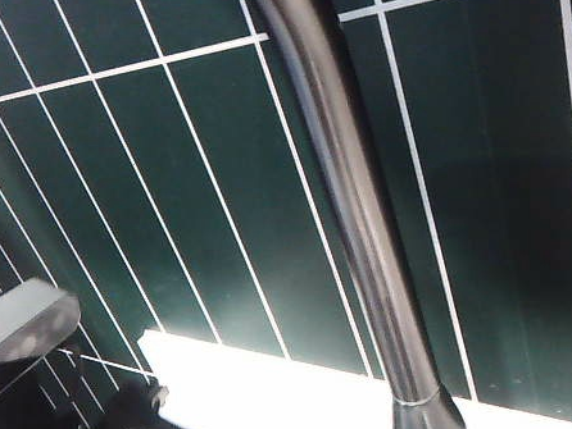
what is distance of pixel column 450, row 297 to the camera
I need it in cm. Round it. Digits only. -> 32
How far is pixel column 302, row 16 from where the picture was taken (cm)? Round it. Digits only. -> 19
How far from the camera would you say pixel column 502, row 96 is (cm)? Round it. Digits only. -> 25
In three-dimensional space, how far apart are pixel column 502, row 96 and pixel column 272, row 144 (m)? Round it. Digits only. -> 0.14
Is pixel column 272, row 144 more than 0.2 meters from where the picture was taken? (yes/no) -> Yes
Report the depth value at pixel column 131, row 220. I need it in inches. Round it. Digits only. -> 19
